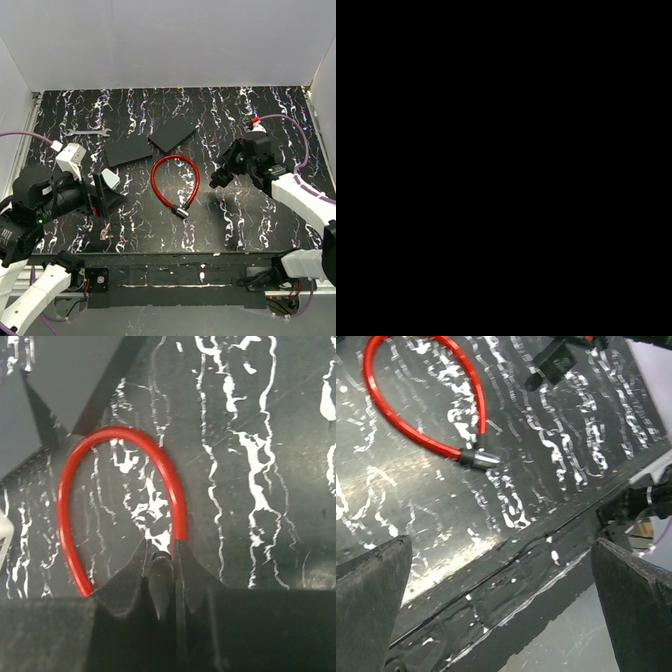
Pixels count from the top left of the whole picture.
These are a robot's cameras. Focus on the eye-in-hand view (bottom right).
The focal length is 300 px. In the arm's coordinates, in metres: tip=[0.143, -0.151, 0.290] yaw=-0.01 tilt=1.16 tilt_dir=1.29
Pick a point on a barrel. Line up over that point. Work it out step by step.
Barrel: pixel (478, 460)
Where the gripper would land: (387, 559)
Offset right in the picture ≈ 0.111 m
Offset up in the picture ≈ 0.146 m
Picture right, in the arm's axes = (cos(yaw), sin(yaw)) = (cos(-0.01), sin(-0.01)) = (1.000, -0.010)
Picture up, in the arm's axes = (-sin(yaw), cos(yaw)) = (0.010, 1.000)
Move = offset right * picture right + offset up * picture up = 0.111 * (1.000, -0.010) + 0.146 * (0.010, 1.000) = (0.112, 0.145) m
Goal = tip + move = (0.143, -0.151) + (0.112, 0.145) = (0.255, -0.006) m
Distance to move = sqrt(0.112^2 + 0.145^2) = 0.183 m
Lined up before the move (within 0.02 m)? 0.183 >= 0.02, so no
